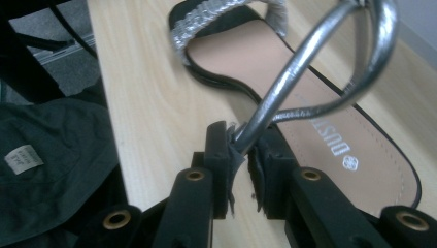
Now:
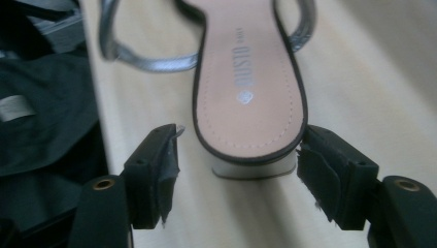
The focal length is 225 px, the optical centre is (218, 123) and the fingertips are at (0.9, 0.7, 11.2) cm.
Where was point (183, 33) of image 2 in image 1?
[203, 96]
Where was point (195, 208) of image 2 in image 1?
out of view
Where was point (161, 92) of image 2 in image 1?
[180, 151]
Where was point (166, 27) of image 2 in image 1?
[184, 89]
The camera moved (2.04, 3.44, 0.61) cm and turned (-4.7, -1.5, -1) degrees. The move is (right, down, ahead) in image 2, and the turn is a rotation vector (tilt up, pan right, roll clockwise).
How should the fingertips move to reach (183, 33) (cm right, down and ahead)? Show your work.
In image 1: (203, 96)
Lens distortion: small
Without the rotation = (203, 96) rotated by (4.7, 1.5, 1) degrees = (209, 77)
Shift in y = 77 - 33 = 44 px
Pixels from centre = 77 - 123 = -46 px
Depth = (focal length * move down - pixels from centre * move ahead) / shift = (225 * 3.44 - (-46) * 0.61) / 44 = (774 - (-28.06)) / 44 = 802.06 / 44 = 18.2 cm
Right of the camera = (x - centre x) * depth / focal length = (183 - 218) * 18.2 / 225 = -2.8 cm
Down from the camera = (y - centre y) * depth / focal length = (33 - 123) * 18.2 / 225 = -7.3 cm
Offset = (right, down, depth) - fingertips = (-2.8, -7.3, 18.2) - (0.9, 0.7, 11.2) = (-3.7, -8.0, 7.0) cm
Would closing now pinch that exact spot? no
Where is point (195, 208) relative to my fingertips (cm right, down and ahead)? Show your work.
In image 1: out of view, so can't triangulate
Estimated depth: about 14.1 cm
Right of the camera = (x - centre x) * depth / focal length = (195 - 218) * 14.1 / 225 = -1.4 cm
Down from the camera = (y - centre y) * depth / focal length = (208 - 123) * 14.1 / 225 = 5.3 cm
Offset = (right, down, depth) - fingertips = (-1.4, 5.3, 14.1) - (0.9, 0.7, 11.2) = (-2.3, 4.6, 2.9) cm
Would closing now pinch that exact spot? no
